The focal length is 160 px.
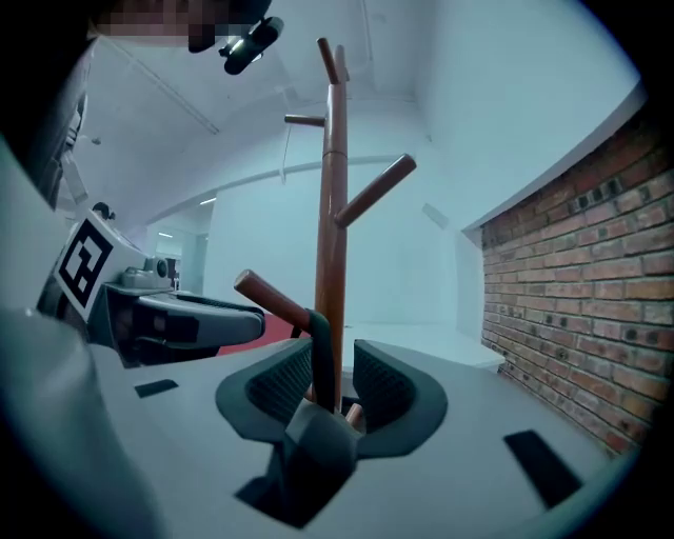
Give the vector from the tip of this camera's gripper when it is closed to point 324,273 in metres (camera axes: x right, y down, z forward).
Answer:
(-0.002, -0.046, 0.051)

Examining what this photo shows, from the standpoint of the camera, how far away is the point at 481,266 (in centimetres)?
83.8

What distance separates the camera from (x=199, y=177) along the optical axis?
68.87 inches

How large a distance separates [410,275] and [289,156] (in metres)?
1.585

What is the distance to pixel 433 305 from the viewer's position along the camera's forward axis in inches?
40.49

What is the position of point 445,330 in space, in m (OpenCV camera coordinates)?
(0.720, 0.414, 0.861)

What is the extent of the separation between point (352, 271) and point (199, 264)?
7.064ft

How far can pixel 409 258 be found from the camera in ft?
3.631

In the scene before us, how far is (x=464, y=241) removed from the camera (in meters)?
0.894

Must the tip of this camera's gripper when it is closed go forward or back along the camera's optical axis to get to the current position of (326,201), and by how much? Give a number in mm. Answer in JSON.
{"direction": "forward", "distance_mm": 58}

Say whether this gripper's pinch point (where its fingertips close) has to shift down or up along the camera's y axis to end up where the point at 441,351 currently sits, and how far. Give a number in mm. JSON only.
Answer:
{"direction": "down", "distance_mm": 337}

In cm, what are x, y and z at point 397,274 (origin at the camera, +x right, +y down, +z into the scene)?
(46.5, 6.2, 111.7)

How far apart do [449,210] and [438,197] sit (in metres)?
0.136

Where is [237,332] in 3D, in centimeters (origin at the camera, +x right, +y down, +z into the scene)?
(-7.1, 4.9, 10.2)

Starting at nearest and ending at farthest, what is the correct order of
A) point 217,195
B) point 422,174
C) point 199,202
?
point 422,174
point 217,195
point 199,202

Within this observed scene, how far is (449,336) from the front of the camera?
2.481ft

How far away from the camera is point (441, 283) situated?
3.385 ft

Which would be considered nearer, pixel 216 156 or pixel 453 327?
pixel 453 327

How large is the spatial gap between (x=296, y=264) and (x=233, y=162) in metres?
1.620

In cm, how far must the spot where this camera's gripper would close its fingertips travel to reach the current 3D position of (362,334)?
87.0

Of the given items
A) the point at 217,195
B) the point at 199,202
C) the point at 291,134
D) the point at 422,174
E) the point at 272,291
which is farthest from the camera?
the point at 199,202

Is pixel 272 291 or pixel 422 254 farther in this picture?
pixel 422 254

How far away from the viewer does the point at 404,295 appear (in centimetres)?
108.8

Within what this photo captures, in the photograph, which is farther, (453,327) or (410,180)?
(410,180)

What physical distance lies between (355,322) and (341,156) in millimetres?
1134

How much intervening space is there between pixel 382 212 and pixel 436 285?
68.8 centimetres

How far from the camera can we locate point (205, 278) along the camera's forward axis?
1.553 m
